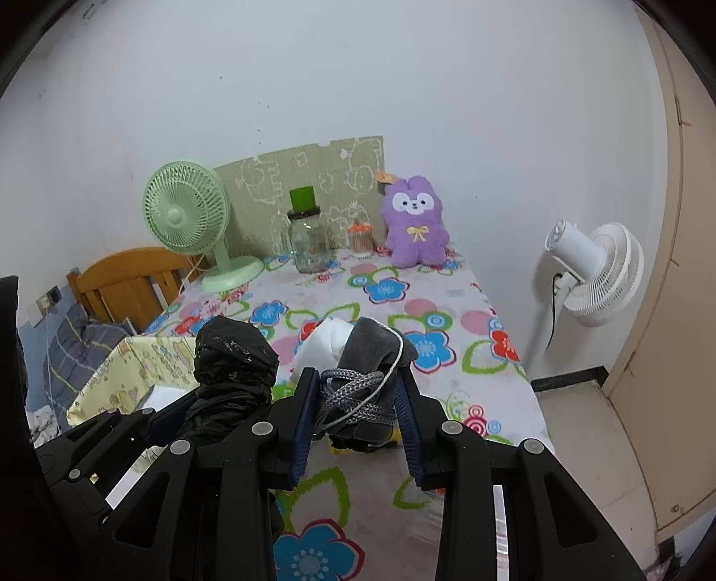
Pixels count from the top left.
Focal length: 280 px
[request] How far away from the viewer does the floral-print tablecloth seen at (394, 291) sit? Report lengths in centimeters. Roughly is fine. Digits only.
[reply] 51
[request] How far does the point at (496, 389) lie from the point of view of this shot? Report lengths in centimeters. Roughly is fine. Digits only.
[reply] 29
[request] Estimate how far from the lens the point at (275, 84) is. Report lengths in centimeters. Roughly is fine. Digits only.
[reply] 49
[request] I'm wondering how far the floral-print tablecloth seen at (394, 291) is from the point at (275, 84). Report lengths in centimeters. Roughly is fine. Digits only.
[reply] 58
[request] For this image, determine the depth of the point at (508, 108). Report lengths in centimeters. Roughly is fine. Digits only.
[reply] 48
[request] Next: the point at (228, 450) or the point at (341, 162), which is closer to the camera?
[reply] point at (228, 450)
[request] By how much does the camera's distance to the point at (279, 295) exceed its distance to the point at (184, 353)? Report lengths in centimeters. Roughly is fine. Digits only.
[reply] 26
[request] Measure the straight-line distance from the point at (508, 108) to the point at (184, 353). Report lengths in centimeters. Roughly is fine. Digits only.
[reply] 83
